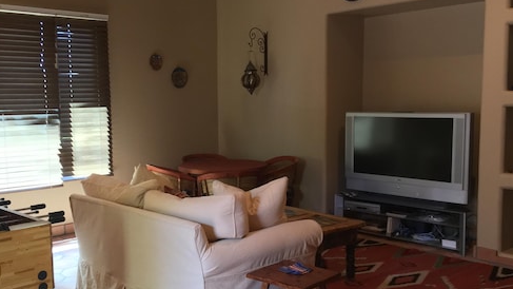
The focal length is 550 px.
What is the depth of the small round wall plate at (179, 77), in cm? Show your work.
Edges: (179, 66), (179, 88)
True size ≈ 26.3 cm
Size in pixels = 88 - 66 = 22 px
Depth = focal length × true size / size in pixels = 550 × 26.3 / 22 = 657.5 cm
